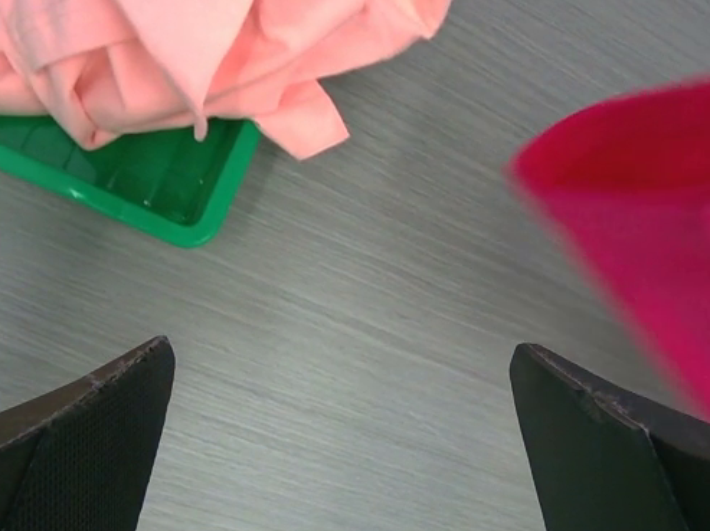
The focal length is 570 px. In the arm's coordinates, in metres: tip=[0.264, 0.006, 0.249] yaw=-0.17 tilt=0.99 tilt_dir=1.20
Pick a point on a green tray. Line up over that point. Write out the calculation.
Green tray: at (167, 183)
Spot straight below the gripper: (244, 334)
Offset right in the image ≈ -0.051 m
Offset up in the image ≈ 0.098 m
Image right, in the arm's axes = (cos(yaw), sin(yaw)) = (cos(-0.17), sin(-0.17)) = (0.986, -0.169)
Image up, in the arm's axes = (-sin(yaw), cos(yaw)) = (0.169, 0.986)
Move = offset right × image right + offset up × image up = -0.051 × (0.986, -0.169) + 0.098 × (0.169, 0.986) = (-0.034, 0.105) m
Target = tip + move = (0.264, 0.006) + (-0.034, 0.105) = (0.230, 0.111) m
Distance to move = √((-0.034)² + 0.105²) = 0.110 m
Already lined up (within 0.02 m)? 0.110 ≥ 0.02, so no
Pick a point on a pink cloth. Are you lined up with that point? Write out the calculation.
Pink cloth: at (120, 32)
Spot straight below the gripper: (244, 334)
Offset right in the image ≈ -0.072 m
Offset up in the image ≈ 0.144 m
Image right, in the arm's axes = (cos(yaw), sin(yaw)) = (cos(-0.17), sin(-0.17)) = (0.986, -0.169)
Image up, in the arm's axes = (-sin(yaw), cos(yaw)) = (0.169, 0.986)
Move = offset right × image right + offset up × image up = -0.072 × (0.986, -0.169) + 0.144 × (0.169, 0.986) = (-0.047, 0.154) m
Target = tip + move = (0.264, 0.006) + (-0.047, 0.154) = (0.217, 0.160) m
Distance to move = √((-0.047)² + 0.154²) = 0.161 m
Lined up (within 0.02 m)? 0.161 ≥ 0.02, so no
